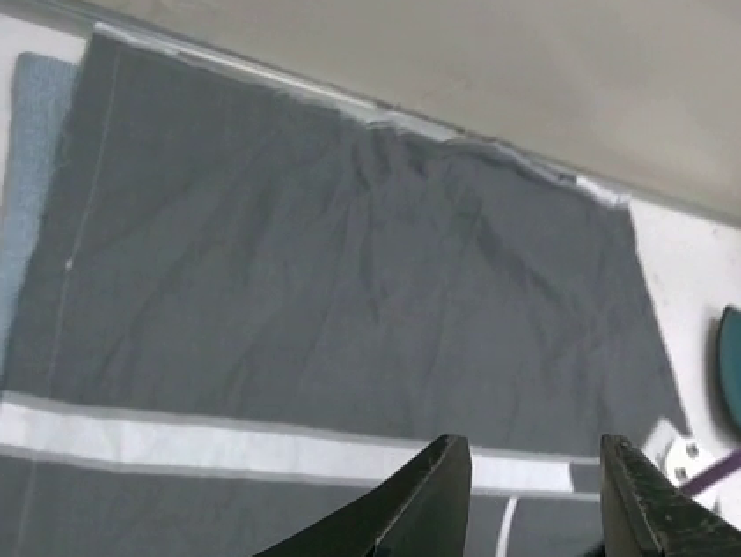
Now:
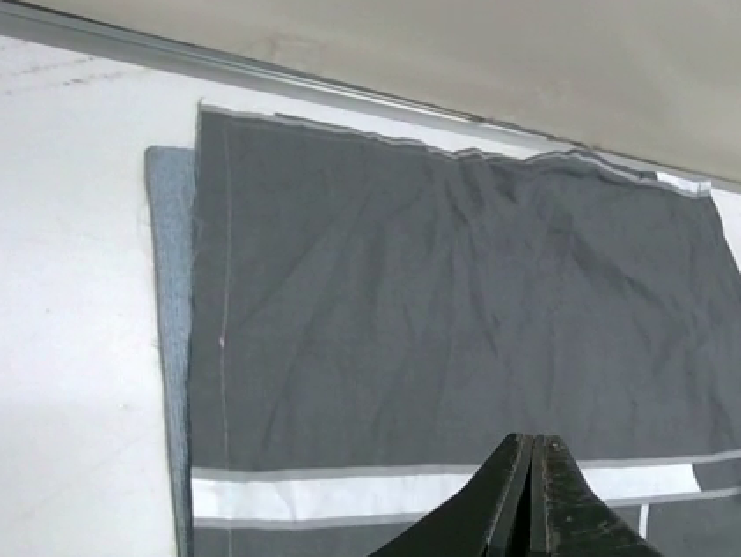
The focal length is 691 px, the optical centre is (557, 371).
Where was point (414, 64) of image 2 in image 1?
[318, 41]
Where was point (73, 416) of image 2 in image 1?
out of view
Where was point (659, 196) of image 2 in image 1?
[576, 200]
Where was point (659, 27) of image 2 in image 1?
[576, 29]
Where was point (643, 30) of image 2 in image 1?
[560, 31]
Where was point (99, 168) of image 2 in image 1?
out of view
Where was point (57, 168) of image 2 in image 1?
out of view
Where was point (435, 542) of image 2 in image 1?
on the gripper
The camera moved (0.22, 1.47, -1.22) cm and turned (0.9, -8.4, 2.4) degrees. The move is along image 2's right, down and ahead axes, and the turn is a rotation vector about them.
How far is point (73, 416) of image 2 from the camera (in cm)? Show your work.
Match in image 1: out of view, so can't triangulate
Depth by eye ≈ 38.7 cm
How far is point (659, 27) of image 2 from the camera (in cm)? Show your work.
Match in image 1: (576, 29)
Lens distortion: small
With the camera's turn undone = (576, 29) rotated by (-0.9, 8.4, -2.4) degrees = (664, 35)
Shift in y = 35 − 27 = 8 px, too small to triangulate
Depth by eye ≈ 65.5 cm
